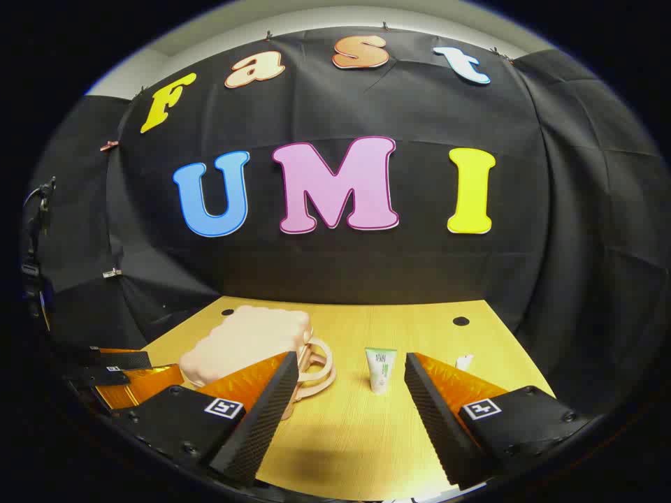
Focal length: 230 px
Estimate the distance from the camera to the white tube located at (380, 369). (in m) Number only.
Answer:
0.351
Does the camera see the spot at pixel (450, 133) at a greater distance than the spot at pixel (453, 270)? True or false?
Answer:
false
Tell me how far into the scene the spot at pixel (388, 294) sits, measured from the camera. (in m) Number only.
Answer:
0.749
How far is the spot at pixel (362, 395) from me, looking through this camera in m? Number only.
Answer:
0.379
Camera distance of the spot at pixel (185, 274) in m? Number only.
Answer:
0.826
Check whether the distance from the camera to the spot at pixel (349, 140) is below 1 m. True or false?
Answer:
true
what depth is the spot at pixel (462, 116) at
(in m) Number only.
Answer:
0.494
